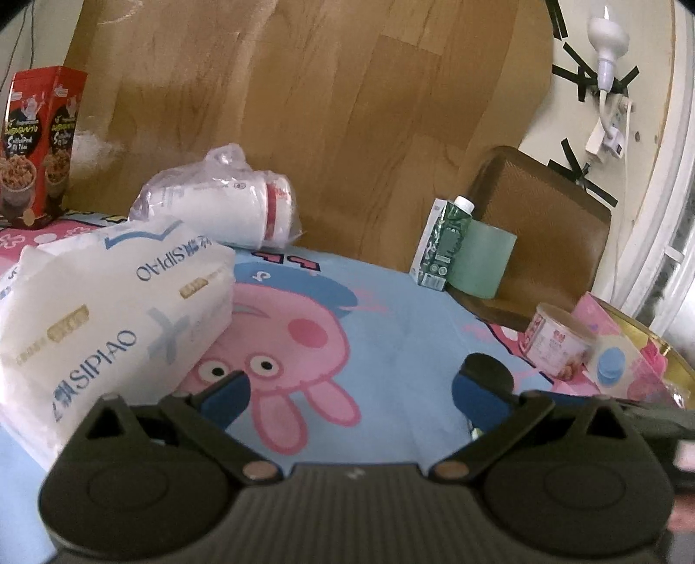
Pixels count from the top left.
- depth from camera for the green carton seen at (443, 243)
Tell me briefly.
- The depth is 0.411 metres.
- Of the pink tin box seen at (625, 346) and the white SIPIAO tissue pack seen at (99, 304), which is a longer way from the camera? Tell me briefly.
- My answer is the pink tin box.
- Which sits in front relative to the camera, the point at (172, 262) or the point at (187, 152)? Tell me briefly.
- The point at (172, 262) is closer to the camera.
- camera to the pale green roll seen at (482, 265) distance pls
Tell me briefly.
- It's roughly 0.419 metres from the lens.
